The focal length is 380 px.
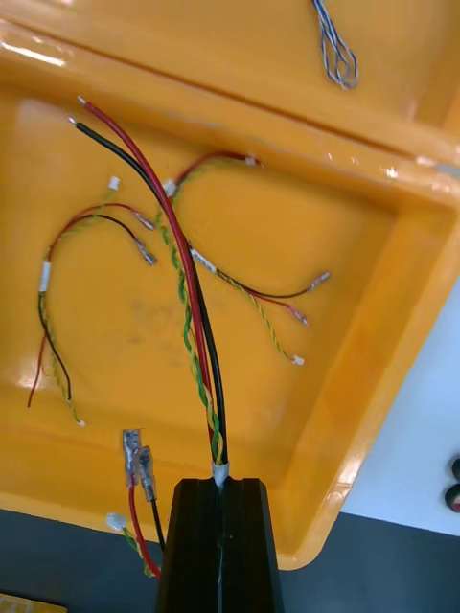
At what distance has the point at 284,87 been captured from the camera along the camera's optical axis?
0.637 ft

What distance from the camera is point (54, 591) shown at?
1.338 metres

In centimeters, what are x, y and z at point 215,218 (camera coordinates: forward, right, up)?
(27.4, -0.5, 6.3)

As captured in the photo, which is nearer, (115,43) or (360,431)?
(115,43)

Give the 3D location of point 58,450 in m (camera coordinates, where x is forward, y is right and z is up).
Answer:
(0.320, -0.138, -0.123)

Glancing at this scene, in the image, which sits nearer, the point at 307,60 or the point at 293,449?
the point at 307,60

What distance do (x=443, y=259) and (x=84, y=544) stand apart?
1462mm

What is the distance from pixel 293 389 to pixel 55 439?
211 mm

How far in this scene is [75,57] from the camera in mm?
187

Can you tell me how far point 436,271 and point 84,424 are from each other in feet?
0.964

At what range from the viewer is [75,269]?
0.284 m

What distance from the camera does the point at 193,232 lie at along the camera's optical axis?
27.7 cm

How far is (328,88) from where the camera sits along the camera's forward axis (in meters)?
0.250

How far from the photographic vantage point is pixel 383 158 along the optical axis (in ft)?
0.668

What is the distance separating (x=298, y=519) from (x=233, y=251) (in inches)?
8.69

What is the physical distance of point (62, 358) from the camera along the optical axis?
30.7 centimetres

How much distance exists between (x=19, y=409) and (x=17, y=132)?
0.722 feet

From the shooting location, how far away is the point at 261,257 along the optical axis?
28.3 centimetres

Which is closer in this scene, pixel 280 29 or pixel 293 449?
pixel 280 29

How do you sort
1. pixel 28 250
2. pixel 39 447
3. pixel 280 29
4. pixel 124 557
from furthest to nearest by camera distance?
pixel 124 557, pixel 39 447, pixel 28 250, pixel 280 29

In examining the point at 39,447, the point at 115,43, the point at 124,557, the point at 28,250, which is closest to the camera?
the point at 115,43

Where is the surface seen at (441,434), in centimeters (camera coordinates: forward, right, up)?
(34.0, 20.0, -11.7)

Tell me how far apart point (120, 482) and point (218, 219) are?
0.227 metres
